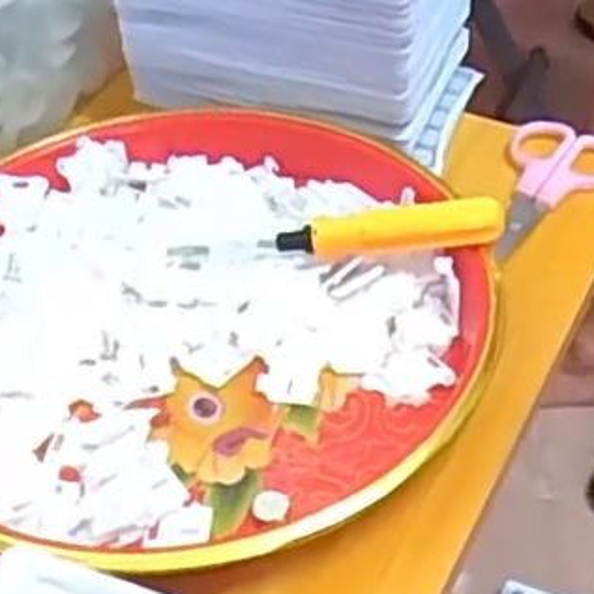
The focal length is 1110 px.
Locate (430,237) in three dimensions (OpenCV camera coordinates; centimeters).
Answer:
(4.8, -2.2, 40.3)

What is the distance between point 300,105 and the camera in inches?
18.68

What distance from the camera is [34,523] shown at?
347 mm

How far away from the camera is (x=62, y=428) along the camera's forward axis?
0.385 m

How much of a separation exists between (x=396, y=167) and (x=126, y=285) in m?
0.117

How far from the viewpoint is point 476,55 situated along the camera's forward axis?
126.9cm

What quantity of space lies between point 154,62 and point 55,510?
0.703 feet

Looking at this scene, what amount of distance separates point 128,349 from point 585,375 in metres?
0.665

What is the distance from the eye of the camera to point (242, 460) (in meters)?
0.372

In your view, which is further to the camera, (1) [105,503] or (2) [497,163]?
(2) [497,163]

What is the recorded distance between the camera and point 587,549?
2.962ft

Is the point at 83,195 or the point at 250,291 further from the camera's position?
the point at 83,195

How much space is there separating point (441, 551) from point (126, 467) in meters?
0.105

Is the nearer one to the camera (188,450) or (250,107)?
(188,450)

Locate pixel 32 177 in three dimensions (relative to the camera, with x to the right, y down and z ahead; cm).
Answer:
(-10.6, -4.8, 45.9)

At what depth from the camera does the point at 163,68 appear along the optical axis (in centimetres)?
48.5

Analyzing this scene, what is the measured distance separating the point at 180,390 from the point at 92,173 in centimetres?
11.8

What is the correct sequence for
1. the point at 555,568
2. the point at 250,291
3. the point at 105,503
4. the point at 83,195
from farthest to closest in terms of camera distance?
the point at 555,568 → the point at 83,195 → the point at 250,291 → the point at 105,503

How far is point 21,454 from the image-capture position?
0.363 meters

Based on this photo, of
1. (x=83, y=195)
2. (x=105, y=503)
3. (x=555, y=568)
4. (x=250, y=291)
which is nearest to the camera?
(x=105, y=503)

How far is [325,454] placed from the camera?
0.372 m

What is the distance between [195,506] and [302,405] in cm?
5.4

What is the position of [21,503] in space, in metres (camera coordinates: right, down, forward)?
(-0.085, 0.064, 0.351)
